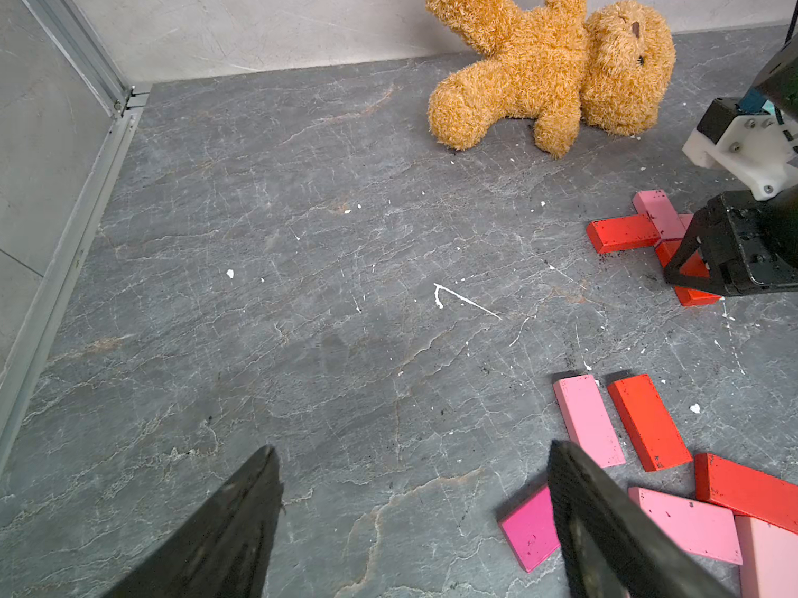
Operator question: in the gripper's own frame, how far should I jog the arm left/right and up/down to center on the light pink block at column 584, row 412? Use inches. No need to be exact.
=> 5 inches to the right, then 5 inches down
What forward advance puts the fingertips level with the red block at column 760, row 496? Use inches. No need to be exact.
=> about 3 inches
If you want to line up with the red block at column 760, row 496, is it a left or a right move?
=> right
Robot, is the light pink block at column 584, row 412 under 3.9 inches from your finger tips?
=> no
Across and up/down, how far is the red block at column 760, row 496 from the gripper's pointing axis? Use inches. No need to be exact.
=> 9 inches to the right, then 6 inches down
